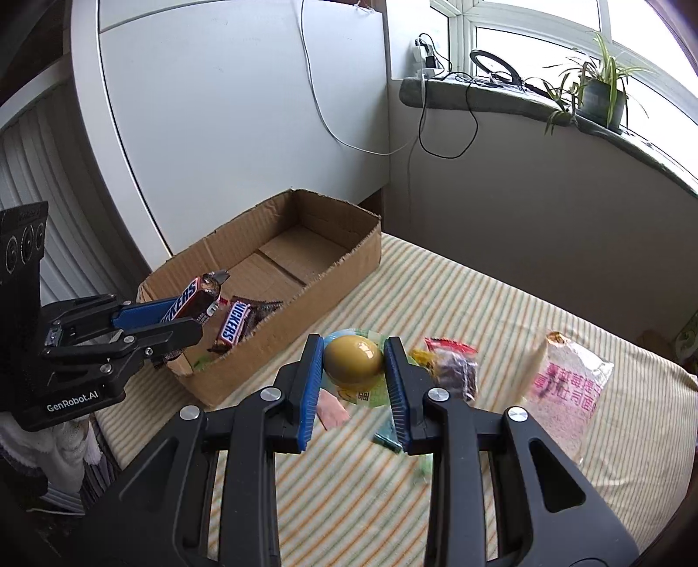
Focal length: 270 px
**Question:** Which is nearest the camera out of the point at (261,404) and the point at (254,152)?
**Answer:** point at (261,404)

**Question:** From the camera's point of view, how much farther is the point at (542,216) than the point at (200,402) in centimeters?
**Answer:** 31.0

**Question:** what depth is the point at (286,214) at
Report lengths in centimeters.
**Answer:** 38.2

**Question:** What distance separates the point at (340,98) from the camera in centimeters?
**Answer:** 48.0

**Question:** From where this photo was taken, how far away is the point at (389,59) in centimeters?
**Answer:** 52.2

